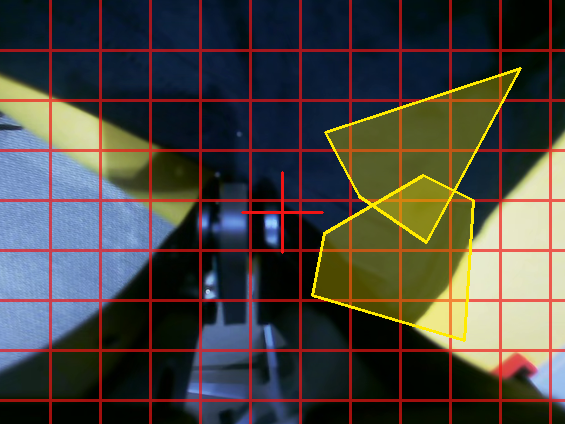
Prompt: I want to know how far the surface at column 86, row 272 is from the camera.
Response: 0.935 m

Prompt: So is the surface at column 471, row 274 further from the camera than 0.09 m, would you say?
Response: yep

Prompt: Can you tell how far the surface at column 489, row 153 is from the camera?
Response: 0.173 m

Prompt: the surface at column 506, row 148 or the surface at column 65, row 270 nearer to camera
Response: the surface at column 506, row 148

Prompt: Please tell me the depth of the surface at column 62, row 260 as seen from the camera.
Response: 0.894 m

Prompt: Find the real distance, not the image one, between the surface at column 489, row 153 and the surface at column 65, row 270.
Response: 1.039 m

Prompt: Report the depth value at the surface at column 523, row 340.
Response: 0.268 m

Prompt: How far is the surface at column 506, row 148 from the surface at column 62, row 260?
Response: 1.027 m

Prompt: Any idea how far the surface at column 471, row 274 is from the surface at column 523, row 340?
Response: 0.115 m

